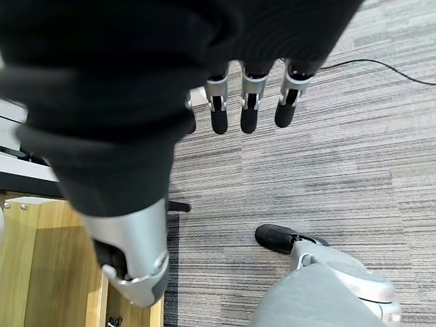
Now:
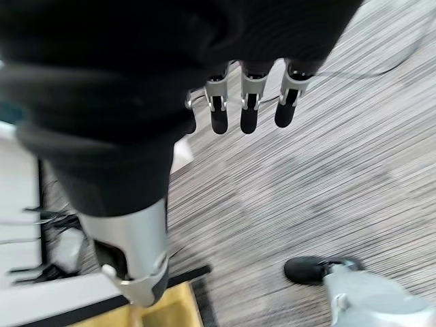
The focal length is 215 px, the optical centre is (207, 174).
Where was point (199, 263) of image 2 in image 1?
[181, 200]
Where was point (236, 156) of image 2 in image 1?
hidden
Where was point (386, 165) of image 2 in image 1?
[390, 172]
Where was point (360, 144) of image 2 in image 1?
[375, 145]
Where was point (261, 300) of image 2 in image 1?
[225, 250]
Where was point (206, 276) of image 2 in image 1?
[183, 214]
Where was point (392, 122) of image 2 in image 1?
[414, 136]
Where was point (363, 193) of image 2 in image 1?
[357, 190]
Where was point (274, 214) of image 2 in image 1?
[268, 181]
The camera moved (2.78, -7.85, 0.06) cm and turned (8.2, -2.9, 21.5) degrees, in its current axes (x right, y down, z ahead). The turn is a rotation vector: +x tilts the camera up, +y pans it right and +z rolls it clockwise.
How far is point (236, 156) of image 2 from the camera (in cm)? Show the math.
In image 1: hidden, so can't triangulate
Depth ~ 70.3 cm
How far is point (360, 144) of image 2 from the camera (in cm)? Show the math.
In image 1: (375, 145)
Lens distortion: small
With the camera's turn undone = (375, 145) rotated by (-8.2, 2.9, -21.5) degrees = (370, 113)
Parallax in y = 113 - 144 = -31 px
Pixels from centre = 113 - 174 = -61 px
Depth = (focal length * move down - pixels from centre * move ahead) / parallax = (215 * (-7.85) - (-61) * 0.06) / (-31) = (-1687.75 - (-3.66)) / (-31) = -1684.09 / (-31) = 54.3 cm
